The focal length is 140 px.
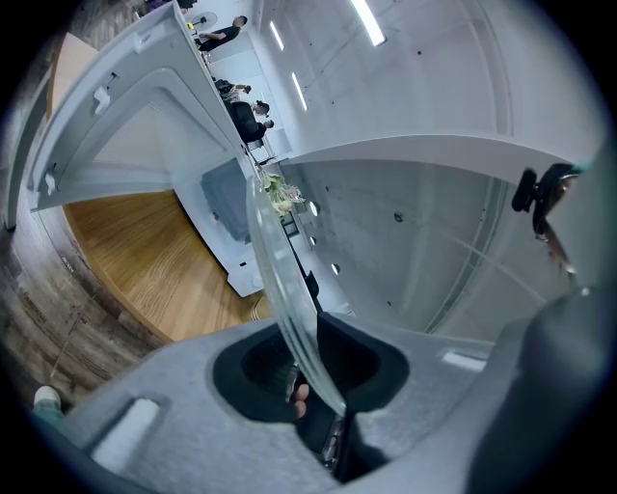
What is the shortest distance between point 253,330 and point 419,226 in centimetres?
314.5

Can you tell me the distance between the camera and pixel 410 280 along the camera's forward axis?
315.2 centimetres

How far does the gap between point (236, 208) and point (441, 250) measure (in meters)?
3.120

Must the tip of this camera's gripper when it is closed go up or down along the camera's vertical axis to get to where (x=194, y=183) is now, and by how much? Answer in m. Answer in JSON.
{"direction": "up", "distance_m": 0.250}

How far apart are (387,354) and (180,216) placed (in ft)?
1.683

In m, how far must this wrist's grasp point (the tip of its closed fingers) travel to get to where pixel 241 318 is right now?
0.453

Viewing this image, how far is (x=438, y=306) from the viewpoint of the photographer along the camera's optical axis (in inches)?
97.63

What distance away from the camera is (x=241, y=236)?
23.95 inches

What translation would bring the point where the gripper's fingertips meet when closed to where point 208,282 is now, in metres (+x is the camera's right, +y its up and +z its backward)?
(-0.296, -0.059, -0.254)

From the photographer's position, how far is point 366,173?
292.3cm

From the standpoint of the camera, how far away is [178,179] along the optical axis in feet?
0.921

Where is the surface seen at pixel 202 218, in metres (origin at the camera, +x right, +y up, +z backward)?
(-0.329, 0.078, -0.391)

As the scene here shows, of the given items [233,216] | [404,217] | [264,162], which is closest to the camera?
[233,216]

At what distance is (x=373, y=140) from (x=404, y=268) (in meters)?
3.134

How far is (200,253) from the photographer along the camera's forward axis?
37.8 centimetres

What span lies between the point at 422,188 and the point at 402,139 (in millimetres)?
1565

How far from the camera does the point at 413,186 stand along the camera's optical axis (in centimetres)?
211.7

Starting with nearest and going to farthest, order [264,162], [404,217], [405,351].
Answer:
[405,351], [404,217], [264,162]

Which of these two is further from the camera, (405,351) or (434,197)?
(434,197)

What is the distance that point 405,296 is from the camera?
138.91 inches

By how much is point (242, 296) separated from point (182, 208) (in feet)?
1.176

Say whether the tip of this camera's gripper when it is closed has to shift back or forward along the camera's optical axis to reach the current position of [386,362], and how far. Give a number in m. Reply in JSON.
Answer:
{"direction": "back", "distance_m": 0.060}

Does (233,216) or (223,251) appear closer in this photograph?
(223,251)

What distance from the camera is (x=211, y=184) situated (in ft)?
1.728

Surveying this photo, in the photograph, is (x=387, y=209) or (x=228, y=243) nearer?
(x=228, y=243)

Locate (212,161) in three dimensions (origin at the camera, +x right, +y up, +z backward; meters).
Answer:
(-0.243, 0.208, -0.299)

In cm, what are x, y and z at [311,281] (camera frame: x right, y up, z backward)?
(3.0, -33.2, -124.2)
